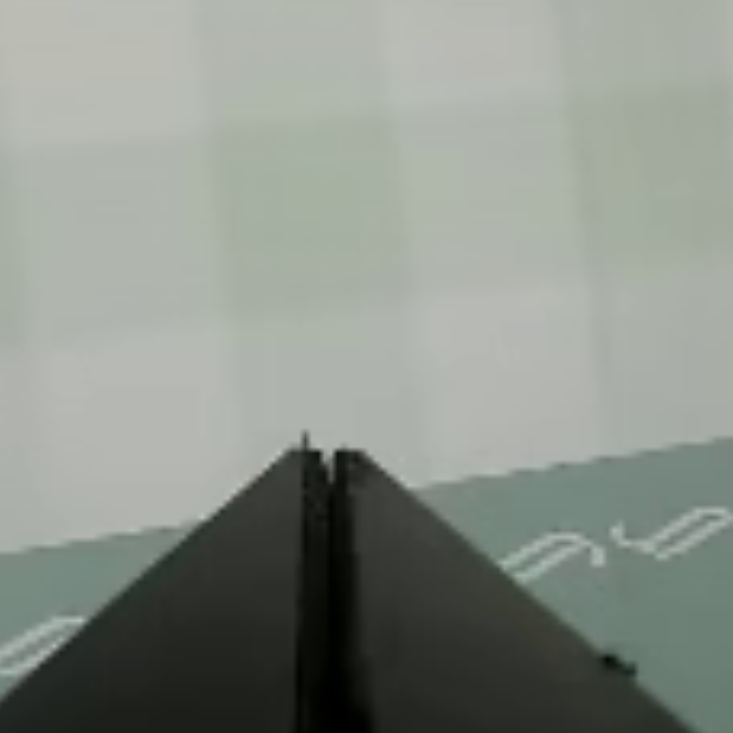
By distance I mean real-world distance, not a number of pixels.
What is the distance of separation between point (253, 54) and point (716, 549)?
14.7cm

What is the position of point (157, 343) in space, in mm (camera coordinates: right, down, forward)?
(-42, -5, 311)

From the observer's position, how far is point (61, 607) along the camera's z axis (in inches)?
12.08

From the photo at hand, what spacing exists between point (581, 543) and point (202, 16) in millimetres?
137

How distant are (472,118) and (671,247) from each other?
5.3 centimetres

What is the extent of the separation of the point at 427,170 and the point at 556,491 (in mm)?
74

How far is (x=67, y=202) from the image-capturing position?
30.7cm

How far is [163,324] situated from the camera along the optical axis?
311mm

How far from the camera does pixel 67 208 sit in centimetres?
30.7

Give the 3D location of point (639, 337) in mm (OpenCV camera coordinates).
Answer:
(59, -6, 337)

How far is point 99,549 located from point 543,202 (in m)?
0.118

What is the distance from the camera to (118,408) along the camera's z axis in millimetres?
309

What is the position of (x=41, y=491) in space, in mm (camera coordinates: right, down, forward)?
(-64, 25, 306)

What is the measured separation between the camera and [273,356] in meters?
0.317

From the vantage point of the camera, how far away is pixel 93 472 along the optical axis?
1.010 ft

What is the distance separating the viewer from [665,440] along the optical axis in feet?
1.110

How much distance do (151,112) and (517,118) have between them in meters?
0.079

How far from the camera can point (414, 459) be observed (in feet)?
1.064
